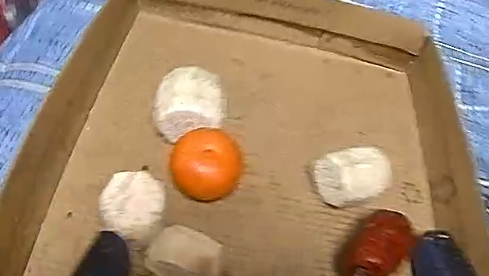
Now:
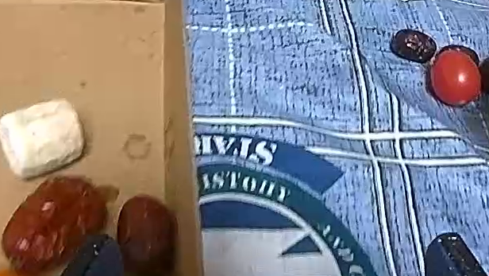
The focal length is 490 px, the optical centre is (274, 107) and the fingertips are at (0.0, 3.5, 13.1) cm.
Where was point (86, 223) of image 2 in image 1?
[412, 249]
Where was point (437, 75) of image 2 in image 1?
out of view
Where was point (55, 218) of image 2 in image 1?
[397, 243]
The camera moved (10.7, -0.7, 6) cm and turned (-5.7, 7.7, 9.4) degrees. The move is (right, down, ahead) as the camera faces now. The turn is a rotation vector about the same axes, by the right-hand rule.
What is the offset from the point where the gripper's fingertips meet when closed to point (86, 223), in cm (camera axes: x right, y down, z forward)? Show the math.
Match in image 1: (412, 249)
Lens distortion: too large to triangulate
Depth ≈ 16.2 cm
Right of the camera ≈ -6.7 cm
Down from the camera ≈ 4.1 cm
Offset = (right, down, depth) - fingertips = (-6.7, 4.1, 16.2) - (0.0, 3.5, 13.1) = (-6.7, 0.6, 3.1) cm
Would the fingertips close on that exact spot? no
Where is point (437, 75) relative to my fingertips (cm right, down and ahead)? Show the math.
Match in image 1: out of view, so can't triangulate
Depth ≈ 27.0 cm
Right of the camera ≈ 9.4 cm
Down from the camera ≈ -1.9 cm
Offset = (right, down, depth) - fingertips = (9.4, -1.9, 27.0) - (0.0, 3.5, 13.1) = (9.4, -5.4, 13.9) cm
Would the fingertips close on that exact spot? no
